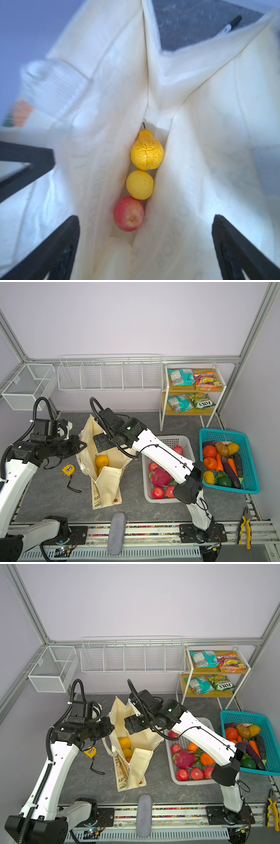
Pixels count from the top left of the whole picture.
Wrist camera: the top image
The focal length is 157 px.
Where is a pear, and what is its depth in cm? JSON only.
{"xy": [146, 152], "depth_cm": 31.0}
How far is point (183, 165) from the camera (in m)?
0.268
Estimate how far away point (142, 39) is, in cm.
15.2
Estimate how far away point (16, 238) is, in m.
0.120
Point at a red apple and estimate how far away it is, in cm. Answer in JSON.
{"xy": [129, 214], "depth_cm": 29.7}
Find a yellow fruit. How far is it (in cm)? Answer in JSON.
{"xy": [139, 184], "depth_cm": 31.2}
